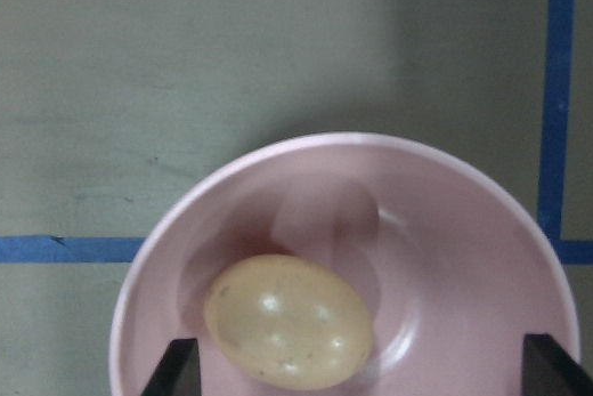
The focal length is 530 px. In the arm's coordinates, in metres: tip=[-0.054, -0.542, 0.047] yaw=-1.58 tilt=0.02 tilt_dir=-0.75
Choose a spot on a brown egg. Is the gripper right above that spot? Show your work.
Brown egg: at (290, 323)
Spot straight below the gripper: (352, 328)
Gap right in the picture ≈ -0.021 m
Gap up in the picture ≈ 0.002 m
Picture right, in the arm's axes = (cos(yaw), sin(yaw)) = (cos(-1.58), sin(-1.58)) = (-0.009, -1.000)
Picture up, in the arm's axes = (-sin(yaw), cos(yaw)) = (1.000, -0.009)
Move = gap right · picture right + gap up · picture up = -0.021 · (-0.009, -1.000) + 0.002 · (1.000, -0.009) = (0.002, 0.021) m
Goal = tip + move = (-0.054, -0.542) + (0.002, 0.021) = (-0.052, -0.521) m
Distance to move = √(0.002² + 0.021²) = 0.021 m
Lined up (within 0.02 m)? 0.021 ≥ 0.02, so no
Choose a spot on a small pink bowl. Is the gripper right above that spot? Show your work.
Small pink bowl: at (484, 226)
Spot straight below the gripper: (352, 328)
Gap right in the picture ≈ 0.040 m
Gap up in the picture ≈ 0.035 m
Picture right, in the arm's axes = (cos(yaw), sin(yaw)) = (cos(-1.58), sin(-1.58)) = (-0.009, -1.000)
Picture up, in the arm's axes = (-sin(yaw), cos(yaw)) = (1.000, -0.009)
Move = gap right · picture right + gap up · picture up = 0.040 · (-0.009, -1.000) + 0.035 · (1.000, -0.009) = (0.035, -0.040) m
Goal = tip + move = (-0.054, -0.542) + (0.035, -0.040) = (-0.019, -0.582) m
Distance to move = √(0.035² + (-0.040)²) = 0.053 m
Lined up (within 0.02 m)? 0.053 ≥ 0.02, so no
